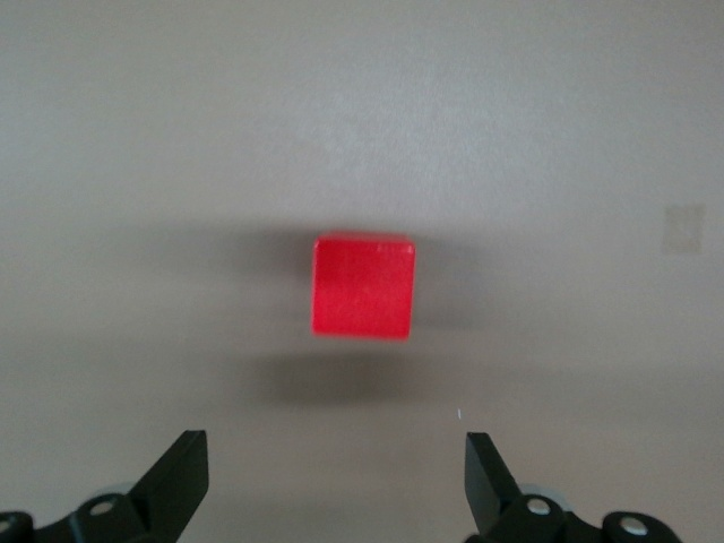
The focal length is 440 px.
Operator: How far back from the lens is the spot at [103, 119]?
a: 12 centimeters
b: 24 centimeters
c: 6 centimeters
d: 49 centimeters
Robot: b: 24 centimeters
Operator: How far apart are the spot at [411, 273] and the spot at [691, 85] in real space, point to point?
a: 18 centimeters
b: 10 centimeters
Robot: a: 18 centimeters
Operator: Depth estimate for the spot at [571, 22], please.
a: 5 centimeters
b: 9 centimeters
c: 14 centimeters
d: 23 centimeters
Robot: d: 23 centimeters
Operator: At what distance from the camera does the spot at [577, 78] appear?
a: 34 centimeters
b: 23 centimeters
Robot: b: 23 centimeters
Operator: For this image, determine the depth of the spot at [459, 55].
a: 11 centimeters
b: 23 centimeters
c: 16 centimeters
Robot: b: 23 centimeters
